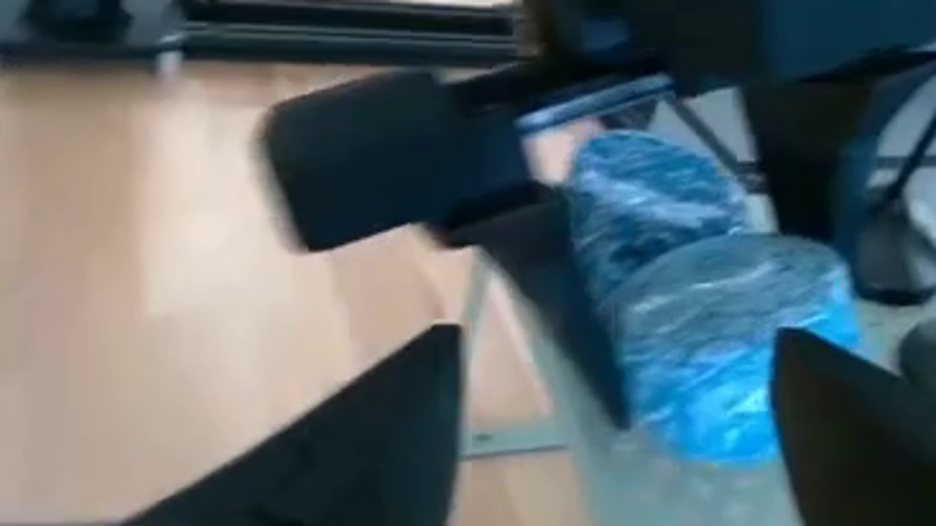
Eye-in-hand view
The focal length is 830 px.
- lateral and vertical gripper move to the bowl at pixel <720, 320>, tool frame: 1.3 inches to the right; 1.6 inches down
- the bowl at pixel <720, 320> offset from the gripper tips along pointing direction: 3.5 inches
